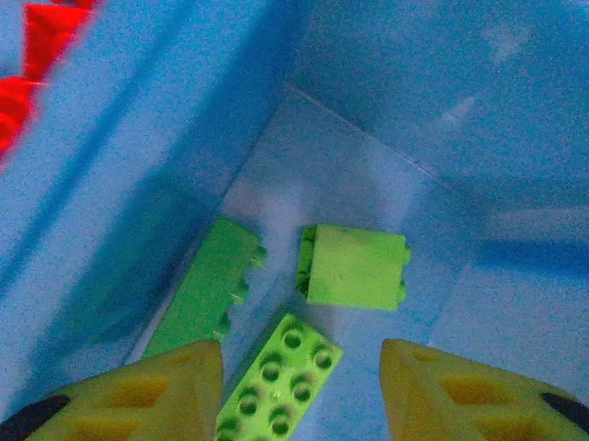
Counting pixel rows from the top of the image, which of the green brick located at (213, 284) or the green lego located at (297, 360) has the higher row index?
the green lego

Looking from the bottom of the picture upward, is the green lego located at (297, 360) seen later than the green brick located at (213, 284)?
no

